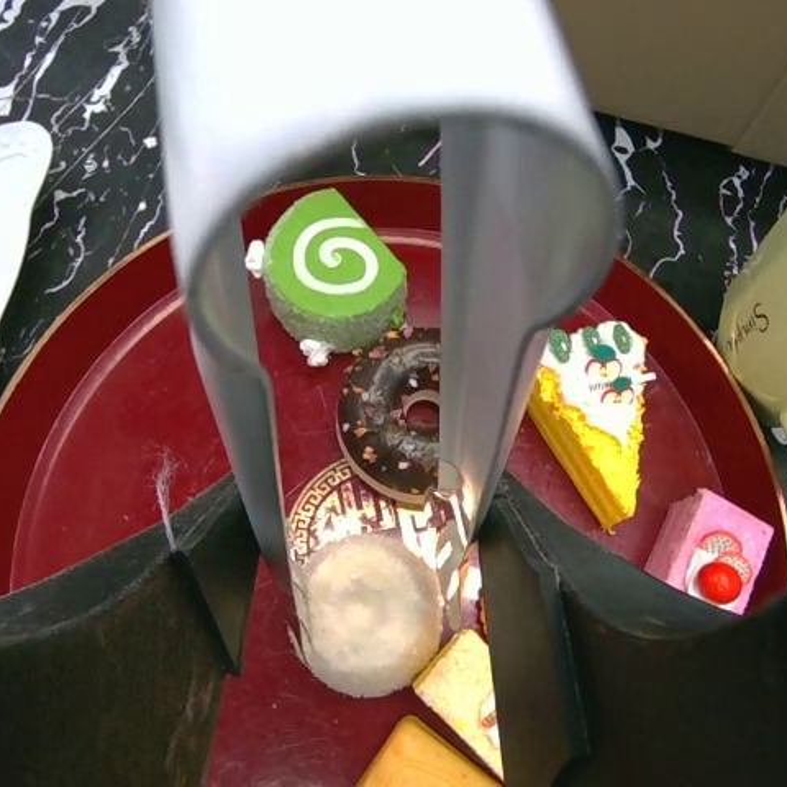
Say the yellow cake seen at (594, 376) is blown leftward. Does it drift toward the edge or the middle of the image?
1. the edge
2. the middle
2
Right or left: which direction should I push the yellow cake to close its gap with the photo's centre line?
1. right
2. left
2
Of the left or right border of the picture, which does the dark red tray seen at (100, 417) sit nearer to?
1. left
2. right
1
